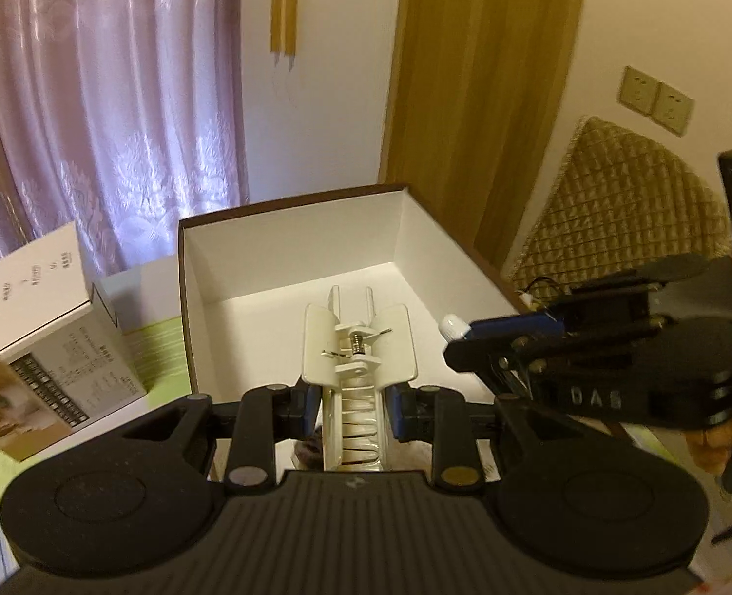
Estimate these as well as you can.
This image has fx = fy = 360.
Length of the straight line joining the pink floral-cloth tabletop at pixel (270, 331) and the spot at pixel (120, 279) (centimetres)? I don't see the pink floral-cloth tabletop anywhere in the frame.
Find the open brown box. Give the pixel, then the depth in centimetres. (294, 247), 38.2 centimetres
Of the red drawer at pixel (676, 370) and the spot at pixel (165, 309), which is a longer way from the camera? I can't see the red drawer here.
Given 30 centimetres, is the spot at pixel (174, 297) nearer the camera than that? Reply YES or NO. NO
